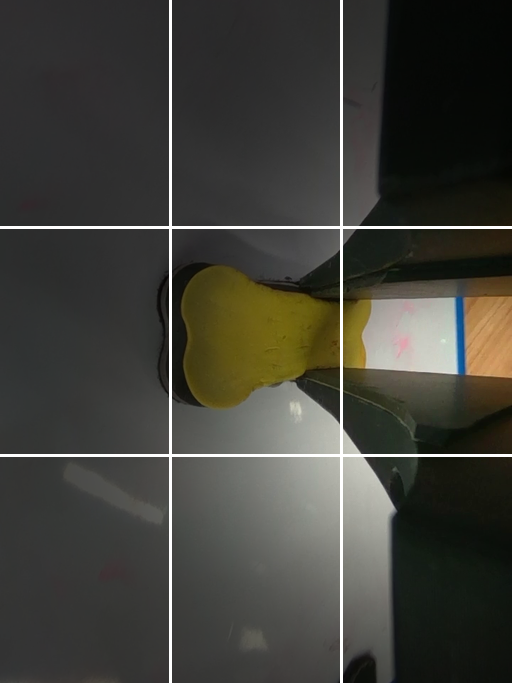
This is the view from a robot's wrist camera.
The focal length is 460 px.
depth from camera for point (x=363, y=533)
19.7 centimetres
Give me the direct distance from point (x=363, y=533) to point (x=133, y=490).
10.5 centimetres
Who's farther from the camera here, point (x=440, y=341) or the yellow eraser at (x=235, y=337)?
point (x=440, y=341)
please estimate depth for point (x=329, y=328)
13.7 centimetres
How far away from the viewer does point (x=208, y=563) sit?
16.4 centimetres
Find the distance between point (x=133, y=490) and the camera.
14.7 centimetres
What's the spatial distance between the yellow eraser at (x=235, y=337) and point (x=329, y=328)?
3.4 centimetres
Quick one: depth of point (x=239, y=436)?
16.9 centimetres
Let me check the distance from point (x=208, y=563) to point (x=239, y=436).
4.6 centimetres
